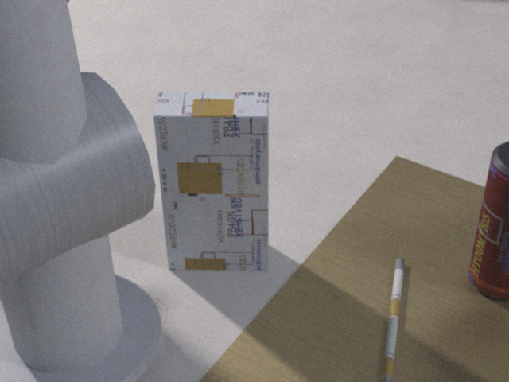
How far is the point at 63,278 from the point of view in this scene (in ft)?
1.936

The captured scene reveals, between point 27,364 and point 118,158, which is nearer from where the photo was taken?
point 118,158

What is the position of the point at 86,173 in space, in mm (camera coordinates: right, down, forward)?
(-104, -11, 545)

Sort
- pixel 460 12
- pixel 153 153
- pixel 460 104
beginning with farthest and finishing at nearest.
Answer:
pixel 460 12
pixel 460 104
pixel 153 153

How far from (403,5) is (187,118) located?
572 mm

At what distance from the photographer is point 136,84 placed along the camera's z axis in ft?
3.332

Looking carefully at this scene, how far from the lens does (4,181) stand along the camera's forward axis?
52.1 centimetres

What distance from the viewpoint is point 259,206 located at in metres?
0.730

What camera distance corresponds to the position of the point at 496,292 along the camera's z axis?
29.08 inches

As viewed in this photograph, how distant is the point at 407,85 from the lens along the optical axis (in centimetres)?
100.8

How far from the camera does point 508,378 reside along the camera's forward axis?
0.682 meters

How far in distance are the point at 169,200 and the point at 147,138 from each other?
219 mm

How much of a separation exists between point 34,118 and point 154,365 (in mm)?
239

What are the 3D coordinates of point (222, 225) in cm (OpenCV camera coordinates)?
(-2.7, 2.9, 74.4)

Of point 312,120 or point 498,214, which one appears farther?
point 312,120

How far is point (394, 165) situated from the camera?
2.926ft

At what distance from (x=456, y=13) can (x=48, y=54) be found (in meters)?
0.755

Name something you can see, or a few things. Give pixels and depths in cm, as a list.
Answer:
- pen (393, 321): 71.9 cm
